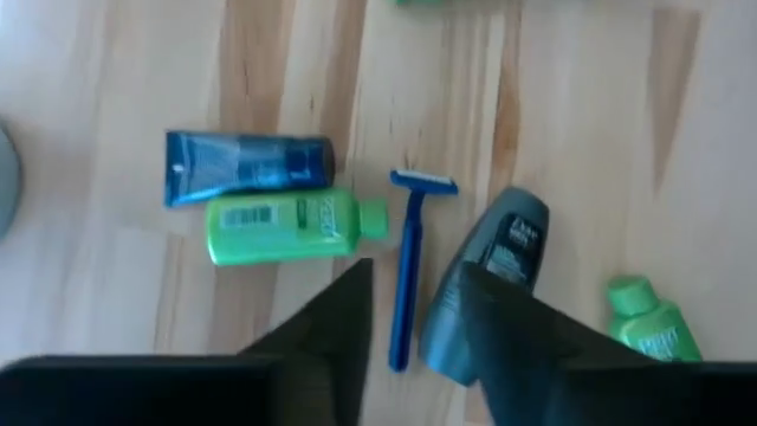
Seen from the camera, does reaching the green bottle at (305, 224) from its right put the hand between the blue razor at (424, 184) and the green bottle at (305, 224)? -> Yes.
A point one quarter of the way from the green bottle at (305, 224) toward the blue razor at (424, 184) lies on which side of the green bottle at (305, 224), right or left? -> Right.
